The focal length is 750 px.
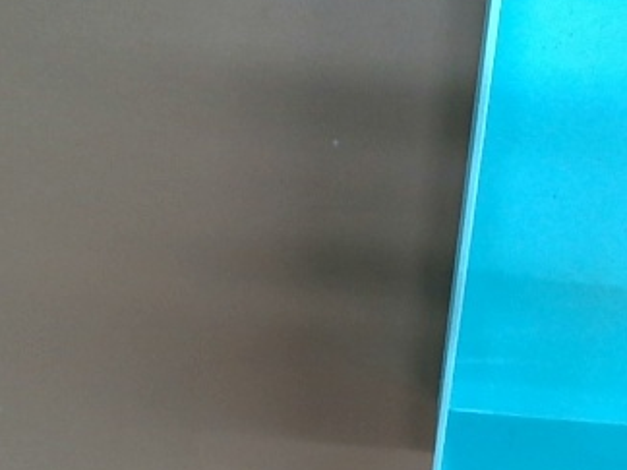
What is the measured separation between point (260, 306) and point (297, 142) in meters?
0.120

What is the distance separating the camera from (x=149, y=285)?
0.528 m

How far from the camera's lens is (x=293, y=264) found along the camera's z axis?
1.678ft

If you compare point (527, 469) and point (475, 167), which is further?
point (527, 469)

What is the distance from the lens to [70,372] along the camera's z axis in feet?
1.838

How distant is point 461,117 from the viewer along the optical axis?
0.465 meters

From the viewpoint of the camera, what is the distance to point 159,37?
1.542 ft

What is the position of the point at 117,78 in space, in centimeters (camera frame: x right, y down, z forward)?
(-12.2, -9.7, 48.1)

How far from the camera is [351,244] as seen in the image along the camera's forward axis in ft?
1.647

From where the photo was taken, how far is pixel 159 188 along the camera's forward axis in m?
0.503

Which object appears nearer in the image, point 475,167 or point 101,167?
point 475,167

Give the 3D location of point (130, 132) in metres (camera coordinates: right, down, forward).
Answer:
(-0.117, -0.065, 0.492)

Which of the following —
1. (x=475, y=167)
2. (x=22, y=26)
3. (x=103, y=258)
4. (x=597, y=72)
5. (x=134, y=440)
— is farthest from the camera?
(x=134, y=440)

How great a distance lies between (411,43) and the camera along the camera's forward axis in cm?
45.4

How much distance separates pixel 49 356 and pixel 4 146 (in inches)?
6.18

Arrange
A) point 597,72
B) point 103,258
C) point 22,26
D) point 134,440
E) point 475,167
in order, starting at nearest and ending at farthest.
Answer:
point 475,167
point 597,72
point 22,26
point 103,258
point 134,440

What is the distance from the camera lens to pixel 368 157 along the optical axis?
1.578 ft

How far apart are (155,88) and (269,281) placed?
0.146m

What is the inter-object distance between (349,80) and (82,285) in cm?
23.6

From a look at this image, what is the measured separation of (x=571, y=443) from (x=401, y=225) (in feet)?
0.639

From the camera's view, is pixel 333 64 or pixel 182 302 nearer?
pixel 333 64

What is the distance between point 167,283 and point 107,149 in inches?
3.87

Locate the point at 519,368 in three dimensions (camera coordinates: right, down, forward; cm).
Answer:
(14.6, 9.5, 51.9)
